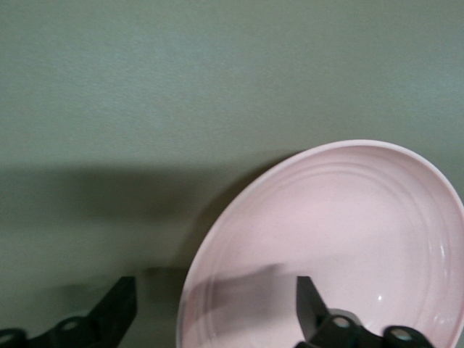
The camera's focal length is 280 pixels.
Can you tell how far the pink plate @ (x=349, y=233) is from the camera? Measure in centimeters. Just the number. 18.4
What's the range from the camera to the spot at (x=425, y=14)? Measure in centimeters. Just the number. 18.1
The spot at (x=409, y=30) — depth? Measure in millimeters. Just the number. 179
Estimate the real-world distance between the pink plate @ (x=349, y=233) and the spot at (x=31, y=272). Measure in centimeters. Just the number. 18.2
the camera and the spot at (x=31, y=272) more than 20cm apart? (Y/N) N
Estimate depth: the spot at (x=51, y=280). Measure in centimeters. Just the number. 14.0
